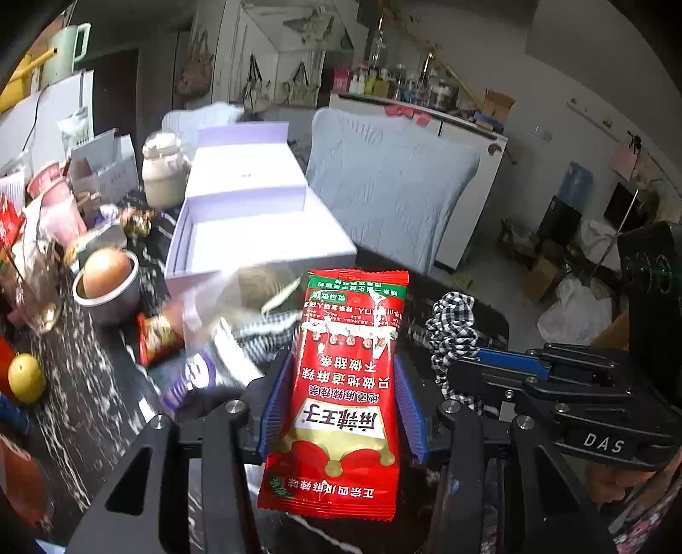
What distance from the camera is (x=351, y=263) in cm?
31.4

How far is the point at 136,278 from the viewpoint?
0.239 m

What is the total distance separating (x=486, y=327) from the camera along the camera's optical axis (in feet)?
1.070

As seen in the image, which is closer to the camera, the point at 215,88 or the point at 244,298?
the point at 244,298

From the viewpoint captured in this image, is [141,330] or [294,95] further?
[294,95]

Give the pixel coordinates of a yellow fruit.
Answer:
[27,377]

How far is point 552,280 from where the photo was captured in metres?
1.490

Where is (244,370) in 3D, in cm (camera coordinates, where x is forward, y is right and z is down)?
(17.7, -7.0, 6.0)

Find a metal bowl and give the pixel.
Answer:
(109, 294)

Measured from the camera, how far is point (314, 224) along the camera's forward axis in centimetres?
43.4

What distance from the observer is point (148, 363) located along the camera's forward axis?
210 millimetres

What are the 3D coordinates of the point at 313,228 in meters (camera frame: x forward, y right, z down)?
(0.436, -0.044, -0.101)

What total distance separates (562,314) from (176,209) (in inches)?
78.23

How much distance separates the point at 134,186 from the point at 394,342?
79.4 cm

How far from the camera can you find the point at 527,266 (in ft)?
6.710

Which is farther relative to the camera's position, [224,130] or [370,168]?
[370,168]

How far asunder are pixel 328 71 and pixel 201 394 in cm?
294.2

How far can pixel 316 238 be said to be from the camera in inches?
16.49

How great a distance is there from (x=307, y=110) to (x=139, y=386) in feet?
7.745
